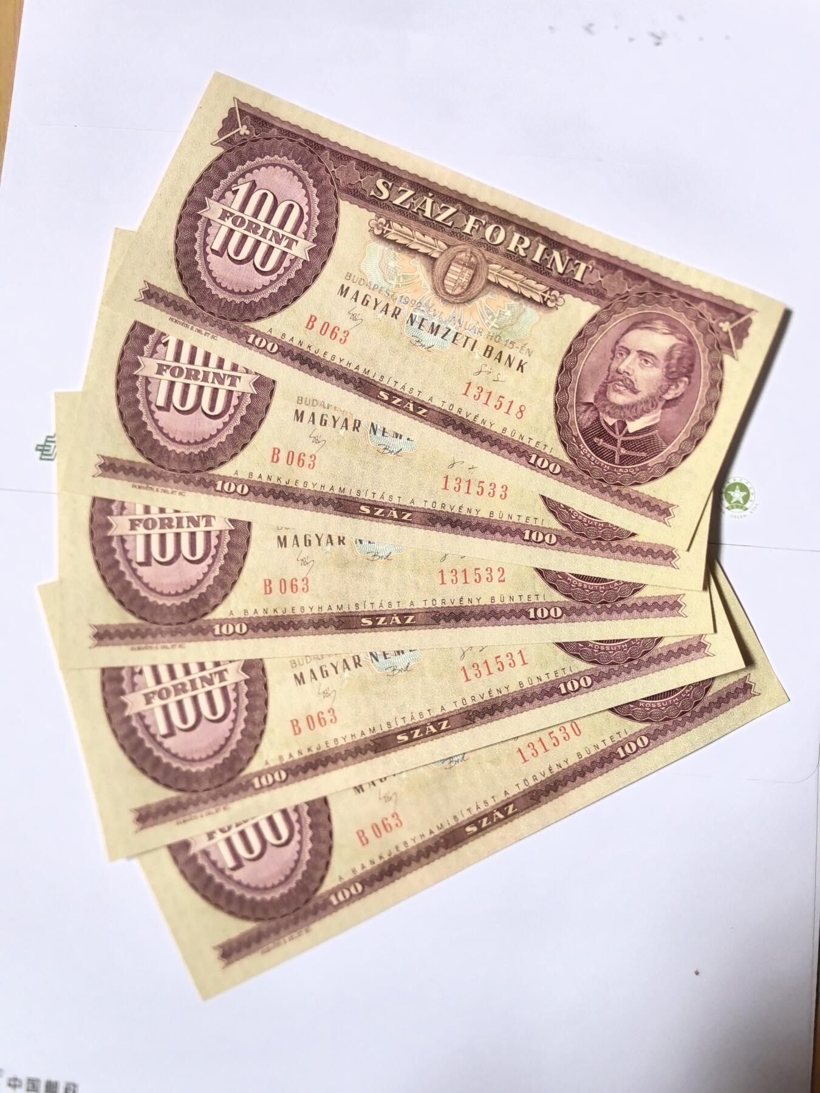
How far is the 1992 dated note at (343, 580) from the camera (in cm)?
23.0
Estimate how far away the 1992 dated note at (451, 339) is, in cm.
23.7
